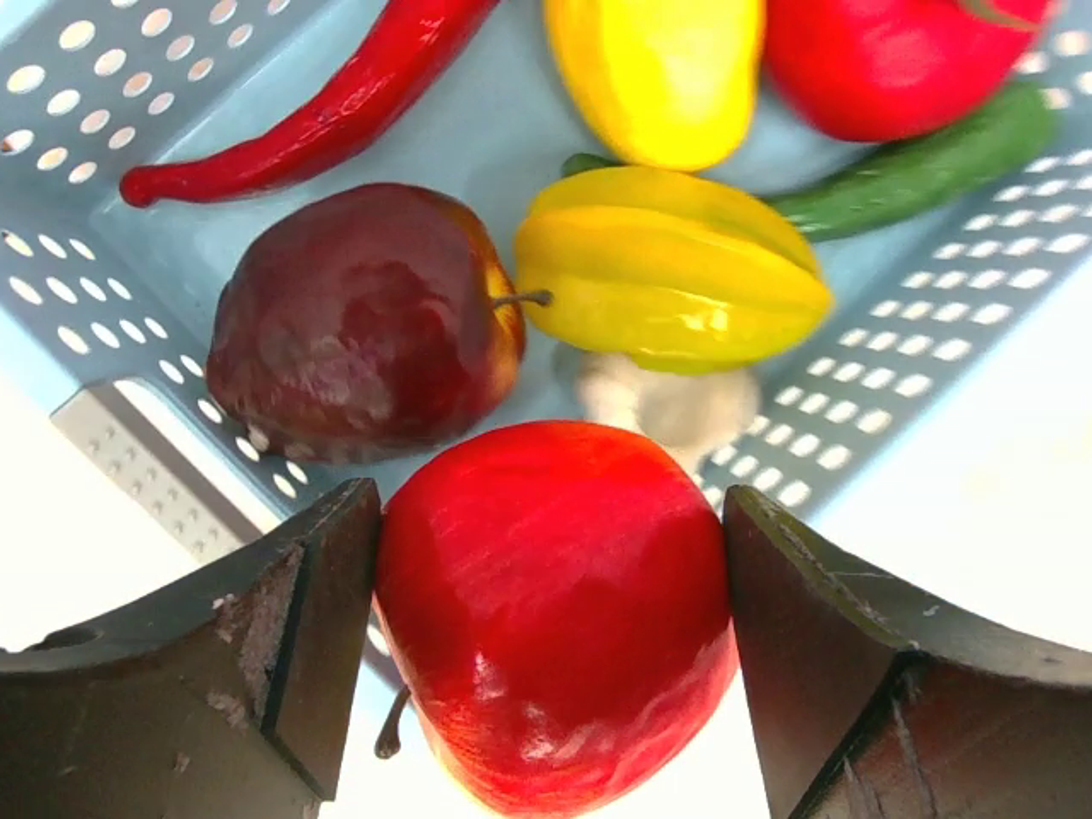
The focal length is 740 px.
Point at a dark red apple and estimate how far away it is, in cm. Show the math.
Location: (362, 325)
Opposite edges: (215, 399), (500, 266)
Size in the image = √((500 − 215)² + (399 − 266)²) = 315 px
Actual size ≈ 8.2 cm
Distance = focal length × actual size / size in the image = 740 × 8.2 / 315 = 19.3 cm
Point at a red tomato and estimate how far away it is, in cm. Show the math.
Location: (886, 60)
Opposite edges: (768, 71), (1010, 71)
Size in the image = 1010 − 768 = 242 px
Actual size ≈ 6.6 cm
Distance = focal length × actual size / size in the image = 740 × 6.6 / 242 = 20.2 cm
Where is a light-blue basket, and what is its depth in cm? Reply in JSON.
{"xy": [16, 188], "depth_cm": 18.9}
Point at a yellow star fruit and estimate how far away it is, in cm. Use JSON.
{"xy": [666, 267], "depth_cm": 19.9}
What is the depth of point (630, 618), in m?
0.122
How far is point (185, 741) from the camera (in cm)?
7.0
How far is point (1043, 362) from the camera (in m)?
0.283
